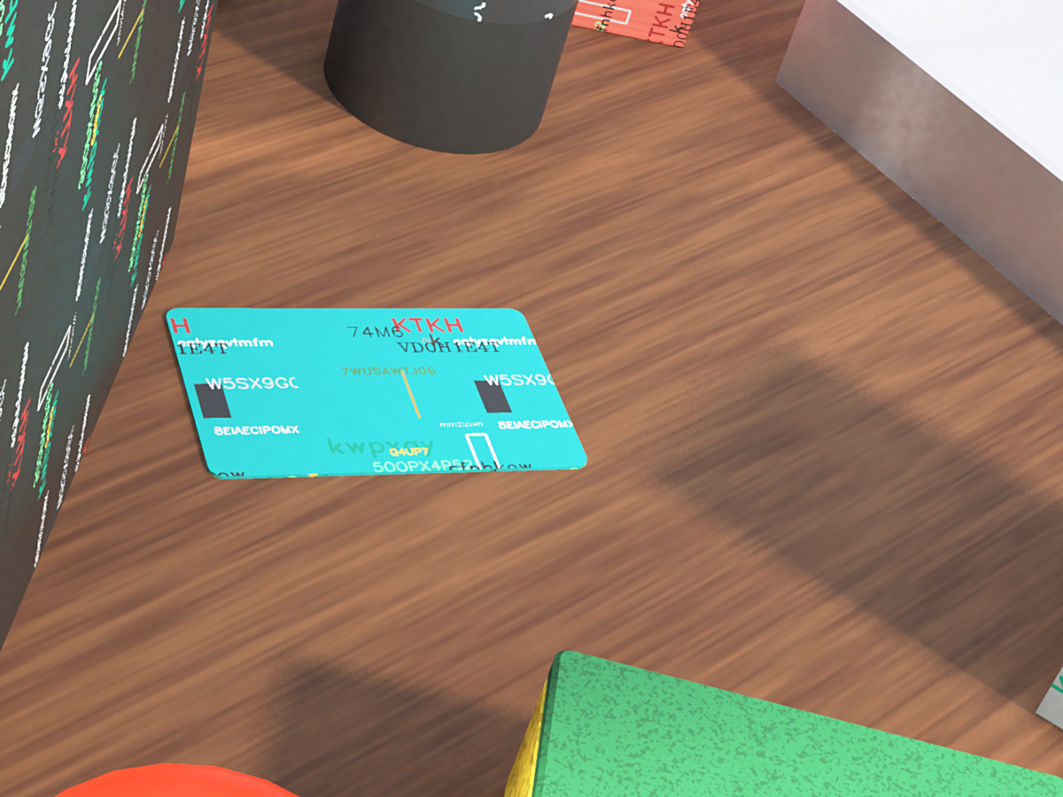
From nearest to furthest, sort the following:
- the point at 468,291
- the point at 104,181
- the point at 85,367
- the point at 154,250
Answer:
the point at 104,181
the point at 85,367
the point at 154,250
the point at 468,291

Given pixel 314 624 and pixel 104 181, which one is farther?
pixel 314 624

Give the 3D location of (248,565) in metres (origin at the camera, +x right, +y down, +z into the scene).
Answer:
(-0.057, 0.033, 0.448)

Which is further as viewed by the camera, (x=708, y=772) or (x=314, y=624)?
(x=314, y=624)

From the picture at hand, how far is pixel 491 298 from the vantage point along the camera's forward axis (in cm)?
53.4

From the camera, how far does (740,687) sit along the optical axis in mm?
457

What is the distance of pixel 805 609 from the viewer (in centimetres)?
47.9

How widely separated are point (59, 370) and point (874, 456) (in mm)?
212

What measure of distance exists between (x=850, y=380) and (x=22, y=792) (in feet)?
0.781

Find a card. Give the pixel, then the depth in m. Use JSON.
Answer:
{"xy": [369, 391], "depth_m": 0.496}

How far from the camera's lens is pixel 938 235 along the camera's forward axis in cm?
60.5

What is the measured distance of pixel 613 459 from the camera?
50.1 centimetres

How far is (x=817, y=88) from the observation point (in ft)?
2.076

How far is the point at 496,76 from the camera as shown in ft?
1.846

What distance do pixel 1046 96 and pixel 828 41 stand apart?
87mm

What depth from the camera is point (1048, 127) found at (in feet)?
2.160

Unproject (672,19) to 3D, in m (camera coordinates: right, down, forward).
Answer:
(0.040, -0.108, 0.638)

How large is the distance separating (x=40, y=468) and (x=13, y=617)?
0.117 ft
